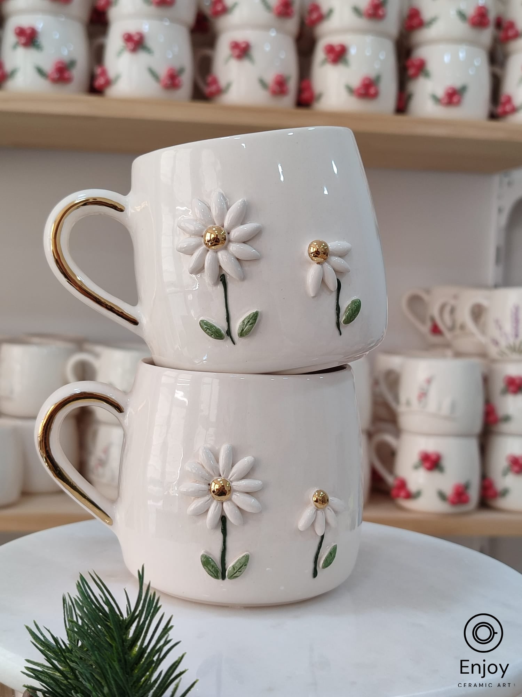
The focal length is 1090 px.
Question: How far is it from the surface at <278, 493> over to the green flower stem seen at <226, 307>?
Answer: 0.070 meters.

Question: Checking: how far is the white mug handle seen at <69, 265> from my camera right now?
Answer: 0.421 meters.

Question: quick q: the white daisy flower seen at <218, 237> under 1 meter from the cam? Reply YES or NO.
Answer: YES.

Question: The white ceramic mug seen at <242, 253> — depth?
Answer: 0.382 meters.

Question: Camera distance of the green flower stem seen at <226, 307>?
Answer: 0.388 meters.

